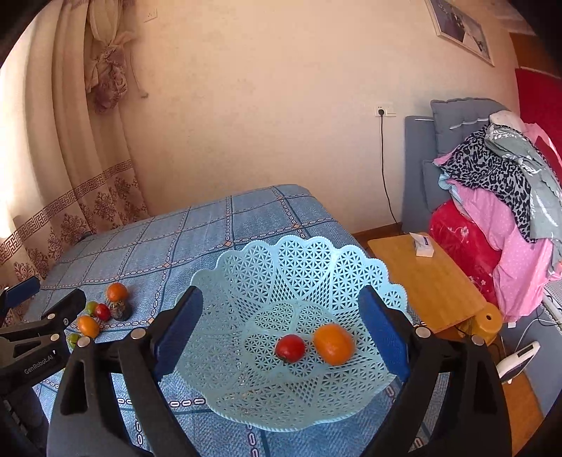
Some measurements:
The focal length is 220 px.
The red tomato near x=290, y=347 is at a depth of 17.1 cm.
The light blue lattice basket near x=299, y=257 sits 26.9 cm from the camera.
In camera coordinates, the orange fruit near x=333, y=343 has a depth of 15.9 cm.
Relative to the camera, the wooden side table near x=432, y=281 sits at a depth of 72.2 cm.
